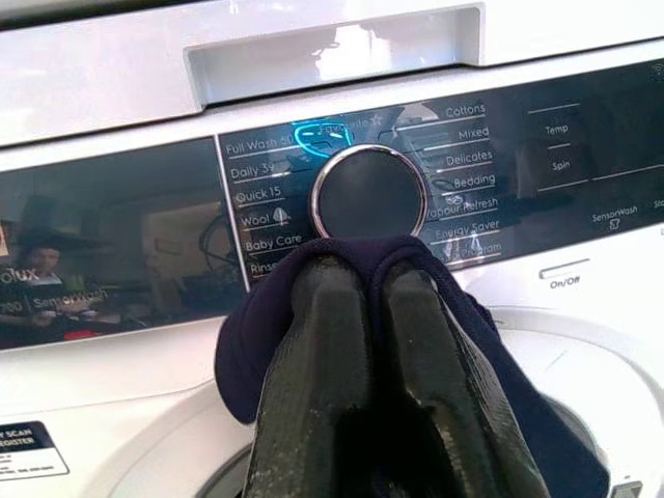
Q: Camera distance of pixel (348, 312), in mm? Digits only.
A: 67
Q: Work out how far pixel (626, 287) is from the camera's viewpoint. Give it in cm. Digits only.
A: 24.6
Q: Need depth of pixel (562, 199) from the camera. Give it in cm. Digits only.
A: 22.0
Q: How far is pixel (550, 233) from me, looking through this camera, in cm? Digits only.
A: 22.5
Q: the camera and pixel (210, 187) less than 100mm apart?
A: no
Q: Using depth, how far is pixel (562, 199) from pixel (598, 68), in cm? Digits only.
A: 6.5
